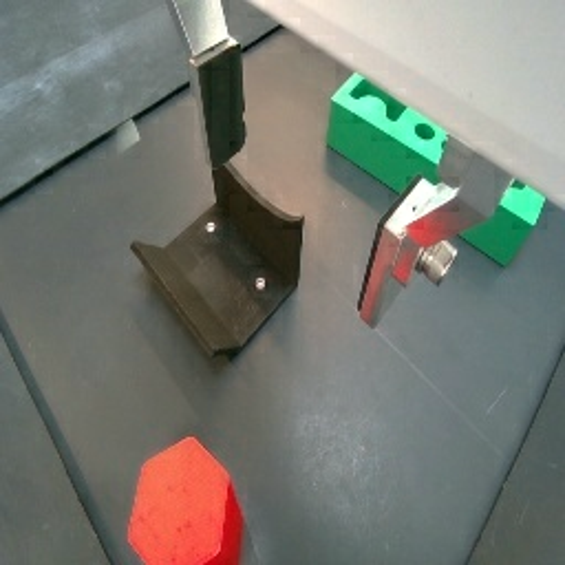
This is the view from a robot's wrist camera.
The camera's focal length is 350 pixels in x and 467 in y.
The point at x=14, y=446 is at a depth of 248 mm.
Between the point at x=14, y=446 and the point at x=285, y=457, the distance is 201 mm.
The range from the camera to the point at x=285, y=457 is 274 mm.
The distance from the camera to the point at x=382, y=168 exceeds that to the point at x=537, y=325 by 71 mm.
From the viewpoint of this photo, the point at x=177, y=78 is 480 mm away.
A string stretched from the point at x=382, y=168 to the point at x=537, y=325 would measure 195 mm.
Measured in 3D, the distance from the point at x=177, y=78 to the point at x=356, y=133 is 259 mm.
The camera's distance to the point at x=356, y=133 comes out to 399 mm.
